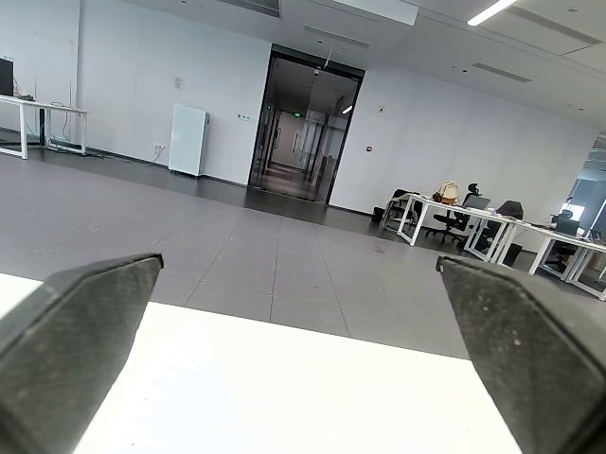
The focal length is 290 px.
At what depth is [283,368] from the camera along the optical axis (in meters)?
0.324

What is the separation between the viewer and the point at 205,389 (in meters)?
0.275

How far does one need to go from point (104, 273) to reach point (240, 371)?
27.0cm

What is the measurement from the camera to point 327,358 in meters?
0.355

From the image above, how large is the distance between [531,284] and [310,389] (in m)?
0.287

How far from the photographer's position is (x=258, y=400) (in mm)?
279

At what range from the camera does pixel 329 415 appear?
28.3cm

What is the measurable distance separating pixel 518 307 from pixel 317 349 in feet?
1.073

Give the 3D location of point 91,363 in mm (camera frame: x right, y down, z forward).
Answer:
(-46, 26, 62)

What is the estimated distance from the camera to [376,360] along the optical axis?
37.2cm

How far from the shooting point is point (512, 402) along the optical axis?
0.063 m

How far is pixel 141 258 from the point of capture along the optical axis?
8.6 cm

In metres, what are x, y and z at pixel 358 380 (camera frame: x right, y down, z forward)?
(0.066, 0.159, 0.334)

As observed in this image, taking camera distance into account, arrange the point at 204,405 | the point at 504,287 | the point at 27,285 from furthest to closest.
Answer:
1. the point at 27,285
2. the point at 204,405
3. the point at 504,287

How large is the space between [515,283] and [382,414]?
0.958ft

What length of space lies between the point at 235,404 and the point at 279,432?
48mm

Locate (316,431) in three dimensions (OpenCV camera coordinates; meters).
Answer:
(0.014, 0.173, 0.265)

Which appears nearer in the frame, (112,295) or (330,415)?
(112,295)

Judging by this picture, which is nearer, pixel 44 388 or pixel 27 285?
pixel 44 388

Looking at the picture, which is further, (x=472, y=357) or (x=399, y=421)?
(x=399, y=421)

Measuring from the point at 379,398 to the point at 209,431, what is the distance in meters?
0.181

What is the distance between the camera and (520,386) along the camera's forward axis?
0.199 feet

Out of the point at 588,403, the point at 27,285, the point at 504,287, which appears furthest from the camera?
the point at 27,285
